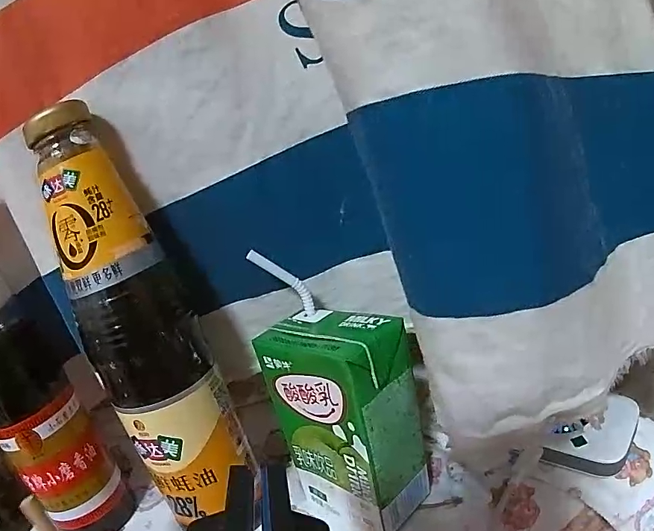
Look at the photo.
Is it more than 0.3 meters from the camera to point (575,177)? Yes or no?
no
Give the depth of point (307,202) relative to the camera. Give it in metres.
approximately 0.226 meters
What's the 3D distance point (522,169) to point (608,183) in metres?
approximately 0.062 meters
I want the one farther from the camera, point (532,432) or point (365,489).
point (365,489)
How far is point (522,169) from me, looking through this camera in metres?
approximately 0.118 meters
